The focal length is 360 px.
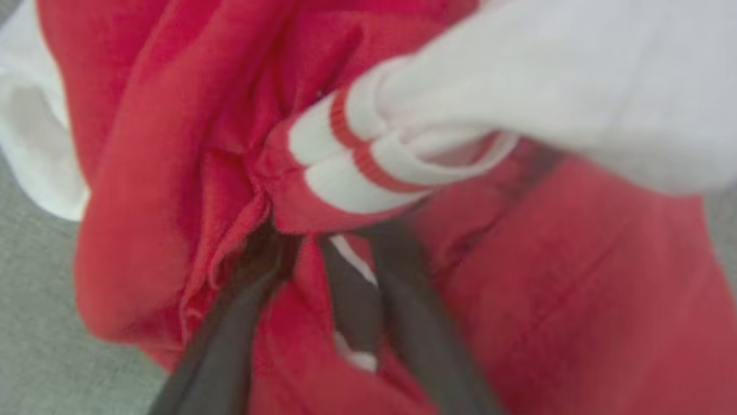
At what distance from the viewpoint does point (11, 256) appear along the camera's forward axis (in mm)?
97

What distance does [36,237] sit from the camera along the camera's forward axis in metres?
0.097

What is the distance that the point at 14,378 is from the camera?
0.104 m

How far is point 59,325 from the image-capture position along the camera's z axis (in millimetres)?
102

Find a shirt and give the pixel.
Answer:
(169, 83)

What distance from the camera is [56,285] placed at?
0.327 feet

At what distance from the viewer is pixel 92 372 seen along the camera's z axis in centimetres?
10.5

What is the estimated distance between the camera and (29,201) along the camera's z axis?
0.095 meters

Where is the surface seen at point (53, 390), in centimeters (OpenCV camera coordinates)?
(-10.1, 5.9, 10.5)

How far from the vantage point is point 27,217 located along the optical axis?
9.6cm
